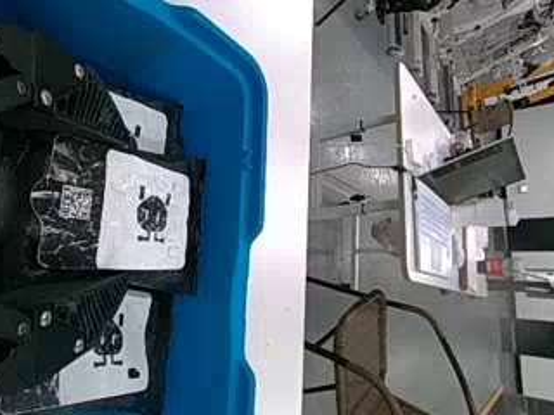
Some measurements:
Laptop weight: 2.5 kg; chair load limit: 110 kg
Tell me how far into the scene the spot at (61, 398) sits, measured from the camera. Use meters. No need to be exact. -> 0.17 m
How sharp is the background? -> The background is rather soft and grainy, with little fine detail.
Find the distance between the square code @ (78, 203) and the camera. Use meters. No need to be exact. -> 0.17 m
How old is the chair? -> Can't tell from the photo.
What is the true 3D distance from the spot at (199, 28) to the square code @ (78, 203), in meters? No need to be exact. -> 0.12 m
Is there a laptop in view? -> Yes, there is an open laptop on a table.
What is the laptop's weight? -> 2.5 kg
Which one is less deep in the scene, the spot at (392, 274) or the spot at (258, 80)? -> the spot at (258, 80)
